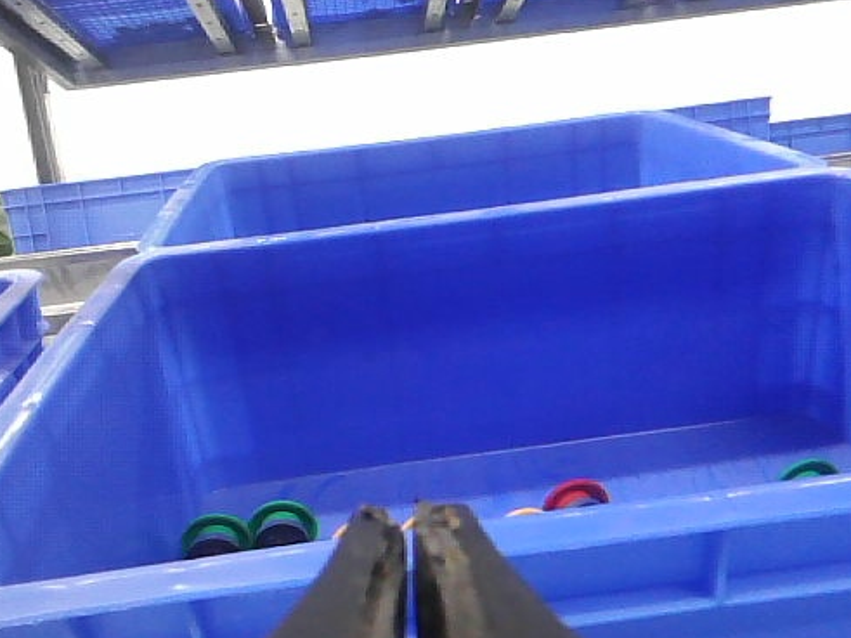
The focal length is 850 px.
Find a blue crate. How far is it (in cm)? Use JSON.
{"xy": [321, 189], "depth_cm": 78.5}
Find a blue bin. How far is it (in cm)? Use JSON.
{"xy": [675, 342], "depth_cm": 53.5}
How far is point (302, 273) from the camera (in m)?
0.492
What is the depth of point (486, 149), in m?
0.781
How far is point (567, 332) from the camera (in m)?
0.524
